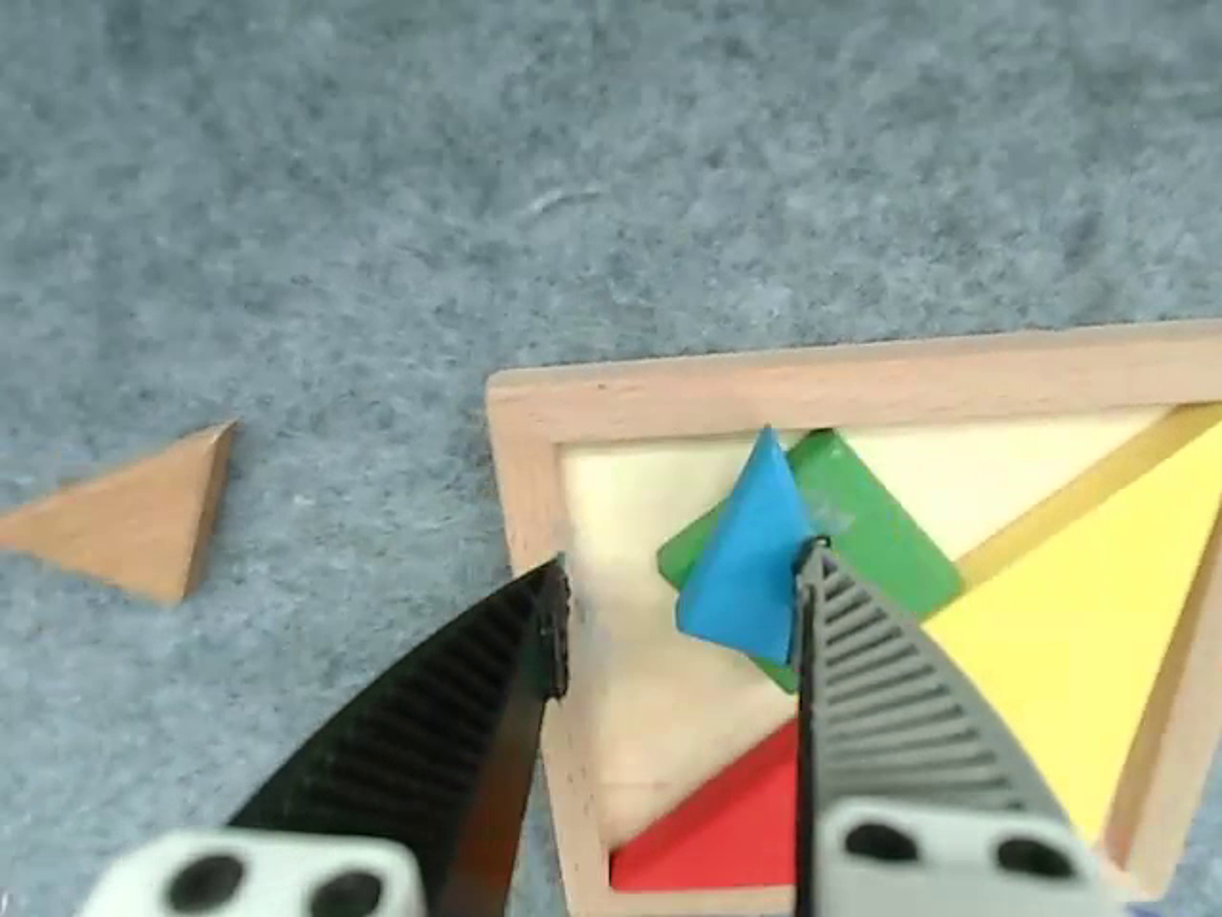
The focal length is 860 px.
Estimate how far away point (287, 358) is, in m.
0.134
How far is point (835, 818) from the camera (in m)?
0.075
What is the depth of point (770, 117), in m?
0.116
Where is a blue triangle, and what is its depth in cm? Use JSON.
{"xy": [736, 564], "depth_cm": 12.5}
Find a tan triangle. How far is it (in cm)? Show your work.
Position in the image: (134, 526)
Edge pixels: (111, 470), (167, 604)
Span in pixels = √((167 - 111)² + (604 - 470)²) = 145 px
True span ≈ 2.5 cm
Distance = focal length · true span / span in pixels = 860 · 2.5 / 145 = 14.8 cm
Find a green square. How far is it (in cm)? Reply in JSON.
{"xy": [869, 545], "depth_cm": 13.5}
